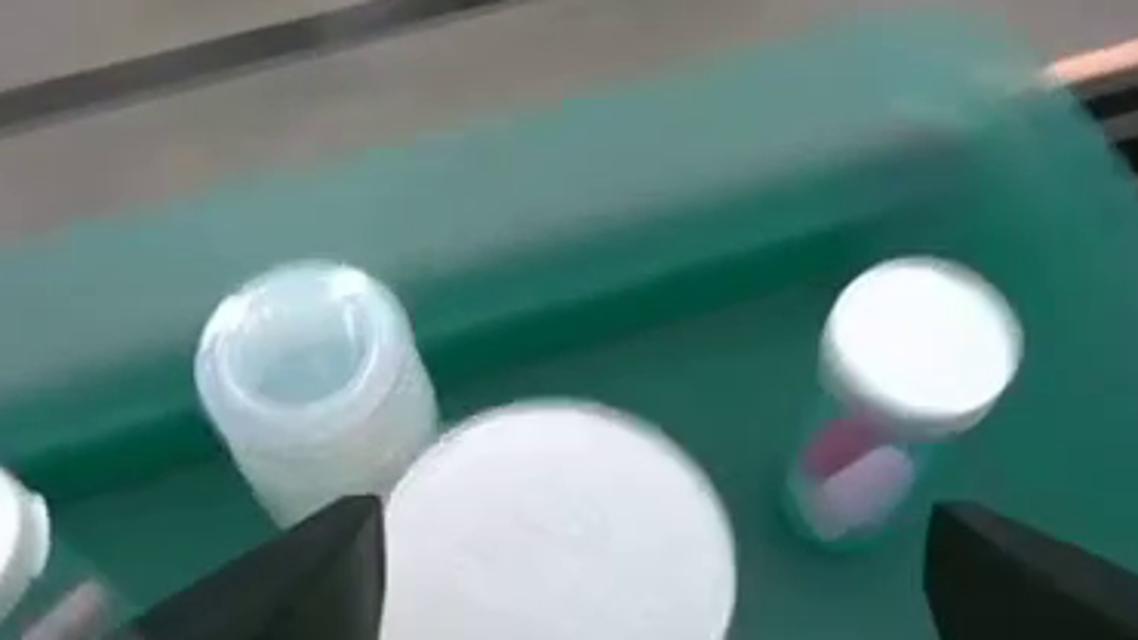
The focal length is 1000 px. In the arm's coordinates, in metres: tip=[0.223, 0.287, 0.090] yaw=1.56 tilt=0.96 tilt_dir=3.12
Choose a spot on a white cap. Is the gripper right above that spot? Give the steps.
White cap: pixel (558, 586)
Where the gripper would land: (653, 595)
Error right in the picture ≈ -0.011 m
Error up in the picture ≈ 0.003 m
Picture right, in the arm's axes = (cos(yaw), sin(yaw)) = (cos(1.56), sin(1.56)) = (0.011, 1.000)
Picture up, in the arm's axes = (-sin(yaw), cos(yaw)) = (-1.000, 0.011)
Move = error right × picture right + error up × picture up = -0.011 × (0.011, 1.000) + 0.003 × (-1.000, 0.011) = (-0.003, -0.011) m
New position = tip + move = (0.223, 0.287) + (-0.003, -0.011) = (0.220, 0.276) m
Distance to move = √((-0.003)² + (-0.011)²) = 0.011 m
Lined up (within 0.02 m)? 0.011 < 0.02, so yes
